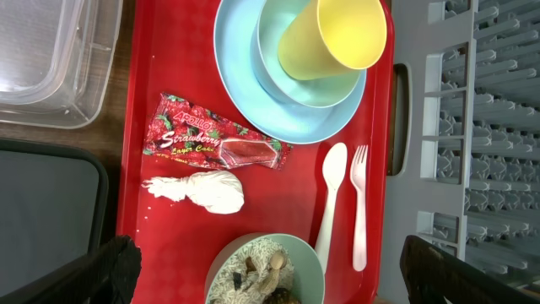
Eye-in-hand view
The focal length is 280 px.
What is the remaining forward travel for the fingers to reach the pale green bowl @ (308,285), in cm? 12.1 cm
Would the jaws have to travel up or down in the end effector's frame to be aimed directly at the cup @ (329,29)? up
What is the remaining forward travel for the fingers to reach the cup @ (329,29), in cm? 19.4 cm
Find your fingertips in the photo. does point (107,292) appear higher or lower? lower
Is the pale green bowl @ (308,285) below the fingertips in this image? yes
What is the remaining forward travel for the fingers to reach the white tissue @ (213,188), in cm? 12.9 cm
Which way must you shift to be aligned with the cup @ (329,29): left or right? right
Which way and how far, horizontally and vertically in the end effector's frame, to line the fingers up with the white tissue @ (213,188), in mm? 50 mm left and 60 mm down
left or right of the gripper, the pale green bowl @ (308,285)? right
